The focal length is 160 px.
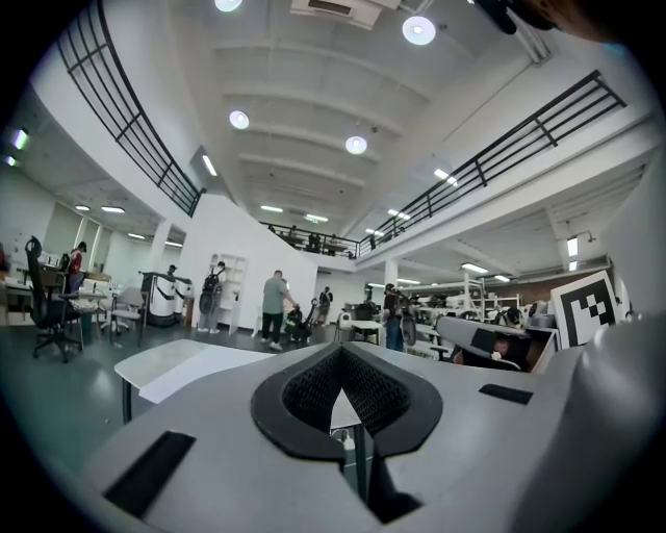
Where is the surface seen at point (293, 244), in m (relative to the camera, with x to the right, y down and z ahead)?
(-1.574, -0.793, 5.604)

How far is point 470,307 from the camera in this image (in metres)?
1.849

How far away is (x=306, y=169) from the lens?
17.109 ft

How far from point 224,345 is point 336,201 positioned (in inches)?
267.39

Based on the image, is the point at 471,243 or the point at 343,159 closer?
the point at 471,243

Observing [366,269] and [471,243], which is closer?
[471,243]

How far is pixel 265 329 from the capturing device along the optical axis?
117.76 inches

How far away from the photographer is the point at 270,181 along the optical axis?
5.930m

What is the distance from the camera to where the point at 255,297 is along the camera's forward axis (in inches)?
138.14

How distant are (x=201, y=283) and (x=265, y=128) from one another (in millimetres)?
4780

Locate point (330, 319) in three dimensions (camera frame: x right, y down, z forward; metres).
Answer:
(-0.266, 2.133, 6.088)

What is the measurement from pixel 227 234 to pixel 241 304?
1.796 meters

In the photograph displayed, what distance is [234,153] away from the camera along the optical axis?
169.16 inches

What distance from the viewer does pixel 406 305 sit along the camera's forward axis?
226.1 centimetres

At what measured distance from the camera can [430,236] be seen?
274.6 cm

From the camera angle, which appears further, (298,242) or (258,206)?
(258,206)

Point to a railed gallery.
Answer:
[135, 124]

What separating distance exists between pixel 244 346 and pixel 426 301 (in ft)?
11.200
